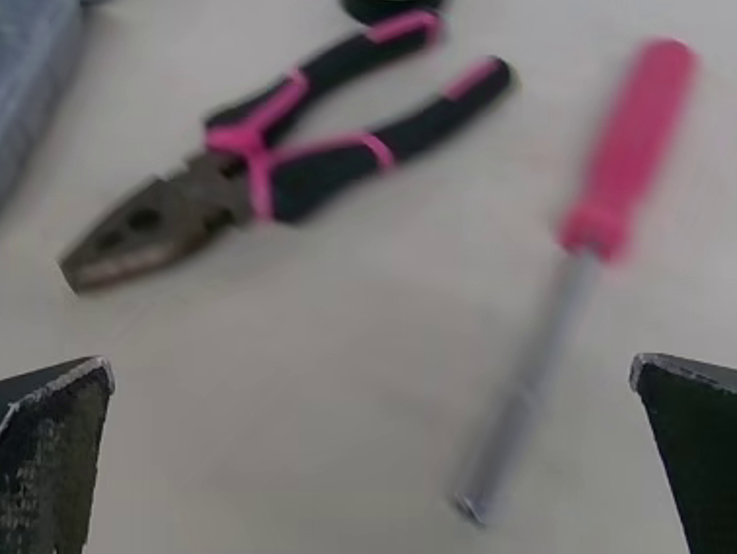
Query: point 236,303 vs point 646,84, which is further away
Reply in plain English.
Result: Comparing point 646,84 and point 236,303, the more distant object is point 646,84.
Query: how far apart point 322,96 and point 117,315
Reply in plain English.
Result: Point 322,96 and point 117,315 sit about 0.111 m from each other.
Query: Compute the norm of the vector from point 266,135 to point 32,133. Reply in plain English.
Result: The direct distance between point 266,135 and point 32,133 works out to 0.083 m.
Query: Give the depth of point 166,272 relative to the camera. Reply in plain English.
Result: The distance between the lens and point 166,272 is 0.228 m.
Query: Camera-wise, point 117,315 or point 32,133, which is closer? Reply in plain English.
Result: Point 117,315 and point 32,133 differ in depth, and the closer of them is point 117,315.
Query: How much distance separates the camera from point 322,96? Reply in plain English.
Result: From the viewpoint of this photo, point 322,96 is 0.277 m away.
